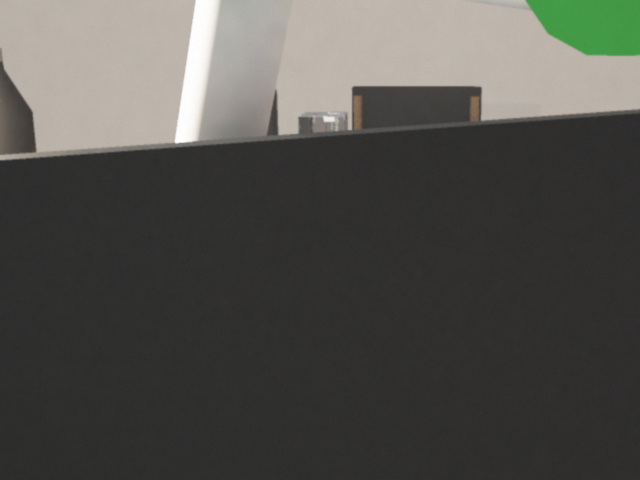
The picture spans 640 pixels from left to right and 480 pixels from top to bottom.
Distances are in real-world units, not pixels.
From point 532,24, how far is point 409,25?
0.559 meters

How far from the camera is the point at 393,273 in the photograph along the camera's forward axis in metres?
0.656

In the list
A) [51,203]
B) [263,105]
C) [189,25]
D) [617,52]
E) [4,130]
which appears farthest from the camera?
[189,25]

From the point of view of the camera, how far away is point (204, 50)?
0.630 meters

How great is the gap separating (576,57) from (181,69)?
1903 millimetres

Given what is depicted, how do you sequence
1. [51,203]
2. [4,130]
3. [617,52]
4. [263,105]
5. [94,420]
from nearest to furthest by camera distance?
[617,52], [51,203], [94,420], [263,105], [4,130]

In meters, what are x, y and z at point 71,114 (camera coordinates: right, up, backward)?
(-1.296, 0.654, -4.842)

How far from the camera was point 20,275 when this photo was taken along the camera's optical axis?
56.5 cm

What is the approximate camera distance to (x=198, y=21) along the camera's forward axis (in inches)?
24.78

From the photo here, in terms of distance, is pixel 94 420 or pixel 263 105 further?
pixel 263 105

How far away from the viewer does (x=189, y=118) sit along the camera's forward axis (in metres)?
0.653

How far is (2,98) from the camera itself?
1.106m

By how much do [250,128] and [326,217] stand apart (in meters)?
0.087

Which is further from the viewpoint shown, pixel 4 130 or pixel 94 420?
pixel 4 130

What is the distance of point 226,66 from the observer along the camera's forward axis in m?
0.628

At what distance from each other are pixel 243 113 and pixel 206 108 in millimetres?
26

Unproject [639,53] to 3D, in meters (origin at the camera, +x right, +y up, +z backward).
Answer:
(0.121, 0.071, -0.353)

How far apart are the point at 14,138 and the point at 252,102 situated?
0.568 meters

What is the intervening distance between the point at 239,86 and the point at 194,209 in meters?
0.098

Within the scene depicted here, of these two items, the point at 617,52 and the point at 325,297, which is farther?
the point at 325,297

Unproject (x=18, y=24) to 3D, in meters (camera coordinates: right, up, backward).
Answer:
(-1.554, 1.111, -4.786)

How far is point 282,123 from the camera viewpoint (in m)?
4.587

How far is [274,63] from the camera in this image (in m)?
0.643
